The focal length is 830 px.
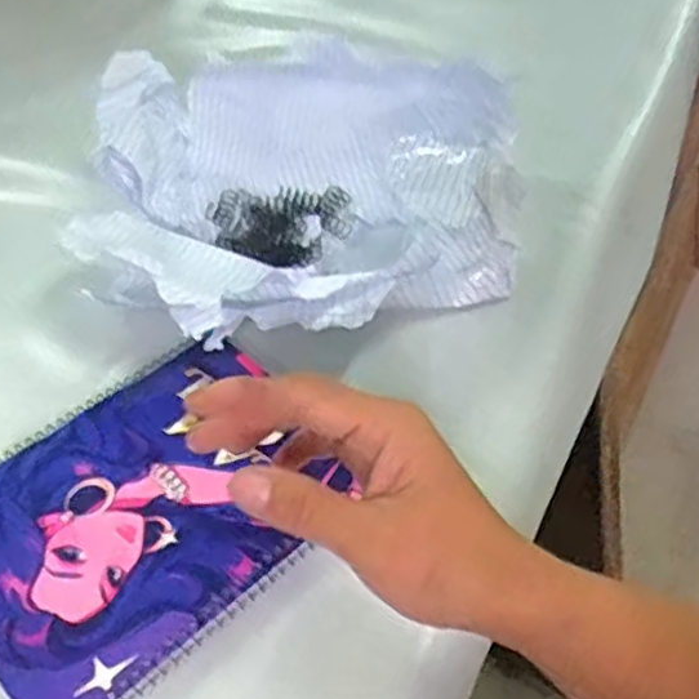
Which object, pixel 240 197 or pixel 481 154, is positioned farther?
pixel 240 197

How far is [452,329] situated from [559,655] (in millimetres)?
253

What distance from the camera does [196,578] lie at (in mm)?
392

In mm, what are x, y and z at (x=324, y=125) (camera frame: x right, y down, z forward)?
(-19, -166, 611)

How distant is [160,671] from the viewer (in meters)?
0.365

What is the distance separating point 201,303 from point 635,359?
3.386 ft

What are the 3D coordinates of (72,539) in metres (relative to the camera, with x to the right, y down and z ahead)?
(-0.136, 0.093, 0.406)

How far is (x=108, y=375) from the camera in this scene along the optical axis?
0.489 metres

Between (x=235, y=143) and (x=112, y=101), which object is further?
(x=235, y=143)

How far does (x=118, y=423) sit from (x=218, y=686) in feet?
0.521

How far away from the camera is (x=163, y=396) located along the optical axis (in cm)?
46.9

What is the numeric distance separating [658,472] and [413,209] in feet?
3.313

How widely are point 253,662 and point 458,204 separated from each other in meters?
0.282

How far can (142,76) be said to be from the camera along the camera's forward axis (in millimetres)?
572

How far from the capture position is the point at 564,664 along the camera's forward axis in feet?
0.985

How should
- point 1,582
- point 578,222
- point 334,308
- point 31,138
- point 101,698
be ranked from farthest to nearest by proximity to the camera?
1. point 31,138
2. point 578,222
3. point 334,308
4. point 1,582
5. point 101,698

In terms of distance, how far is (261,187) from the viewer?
60.8cm

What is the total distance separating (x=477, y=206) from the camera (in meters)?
0.513

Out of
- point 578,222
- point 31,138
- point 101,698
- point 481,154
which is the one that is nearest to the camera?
point 101,698

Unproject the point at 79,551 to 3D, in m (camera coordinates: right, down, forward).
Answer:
(-0.131, 0.098, 0.403)

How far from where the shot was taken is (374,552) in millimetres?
281

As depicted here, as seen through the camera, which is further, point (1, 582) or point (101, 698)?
point (1, 582)
